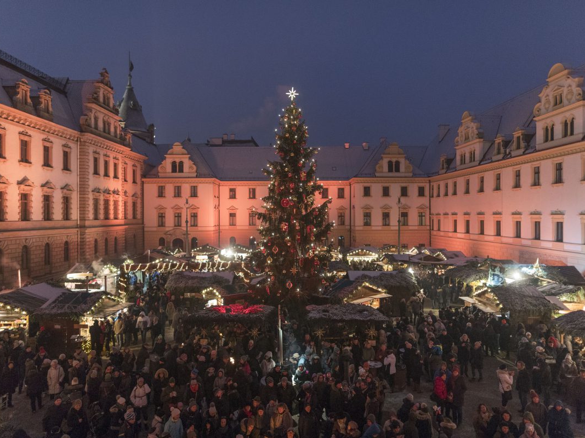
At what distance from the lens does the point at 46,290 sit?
17.8m

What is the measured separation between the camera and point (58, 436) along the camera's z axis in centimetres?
866

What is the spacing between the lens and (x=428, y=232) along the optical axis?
168 ft

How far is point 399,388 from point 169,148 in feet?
177

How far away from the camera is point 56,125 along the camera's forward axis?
3190cm

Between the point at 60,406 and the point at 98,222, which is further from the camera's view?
the point at 98,222

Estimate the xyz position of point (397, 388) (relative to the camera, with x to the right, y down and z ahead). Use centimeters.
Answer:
(300, 484, 1268)

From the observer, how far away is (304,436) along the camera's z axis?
28.8ft

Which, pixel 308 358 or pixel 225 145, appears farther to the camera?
pixel 225 145

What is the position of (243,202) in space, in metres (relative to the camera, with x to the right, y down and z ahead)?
(-5.89, -1.93, 52.83)

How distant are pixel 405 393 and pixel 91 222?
31612mm

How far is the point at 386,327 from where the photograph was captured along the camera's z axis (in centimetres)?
1639

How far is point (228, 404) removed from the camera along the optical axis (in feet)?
31.1

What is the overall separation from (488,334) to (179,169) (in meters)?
40.9

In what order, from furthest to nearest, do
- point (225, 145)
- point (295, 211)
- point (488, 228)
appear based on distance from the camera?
1. point (225, 145)
2. point (488, 228)
3. point (295, 211)

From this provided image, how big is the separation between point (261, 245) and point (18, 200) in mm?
18737

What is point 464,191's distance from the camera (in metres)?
42.6

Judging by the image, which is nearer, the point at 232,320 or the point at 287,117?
the point at 232,320

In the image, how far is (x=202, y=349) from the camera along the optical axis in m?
12.5

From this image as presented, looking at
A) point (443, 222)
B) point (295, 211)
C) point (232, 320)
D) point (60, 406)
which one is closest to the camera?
point (60, 406)

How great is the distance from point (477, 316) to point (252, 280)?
1125cm

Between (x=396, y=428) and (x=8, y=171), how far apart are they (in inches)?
1130

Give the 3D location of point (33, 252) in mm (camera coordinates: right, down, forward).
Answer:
(-17518, 2277, 29711)
